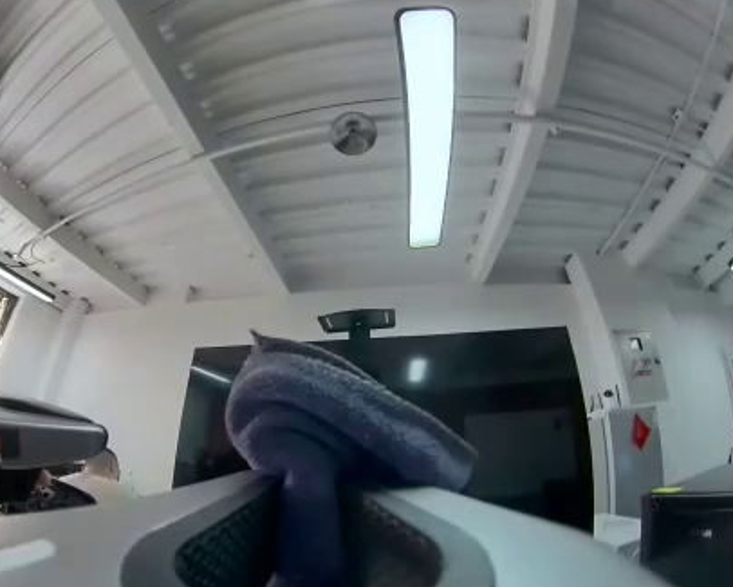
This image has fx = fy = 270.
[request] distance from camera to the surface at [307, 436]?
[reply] 9.6 cm or so.
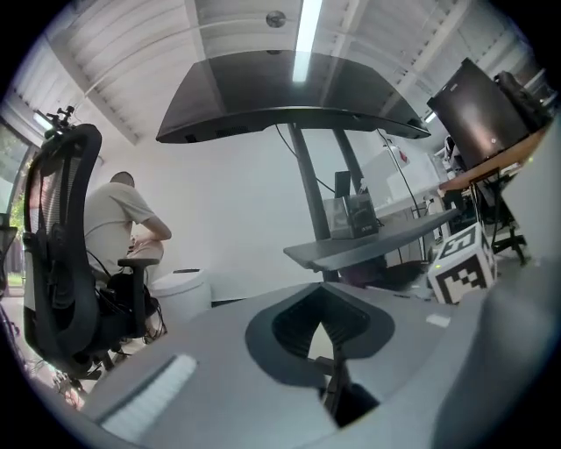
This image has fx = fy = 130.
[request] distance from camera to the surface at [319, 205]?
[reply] 39.8 cm or so.
